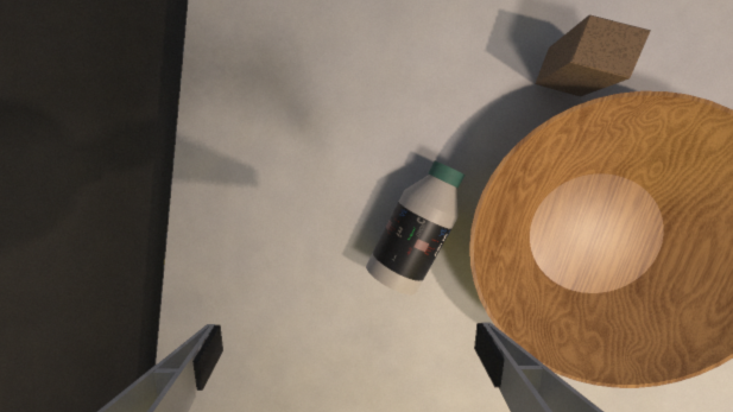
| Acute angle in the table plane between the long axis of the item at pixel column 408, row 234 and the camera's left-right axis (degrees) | 64 degrees |
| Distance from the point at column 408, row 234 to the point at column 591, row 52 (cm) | 18 centimetres |
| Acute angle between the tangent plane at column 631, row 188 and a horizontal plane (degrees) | 2 degrees |
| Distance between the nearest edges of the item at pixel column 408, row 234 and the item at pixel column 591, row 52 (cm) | 10 centimetres |
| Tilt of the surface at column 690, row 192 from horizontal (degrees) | 38 degrees |
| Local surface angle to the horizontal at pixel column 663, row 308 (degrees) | 39 degrees |
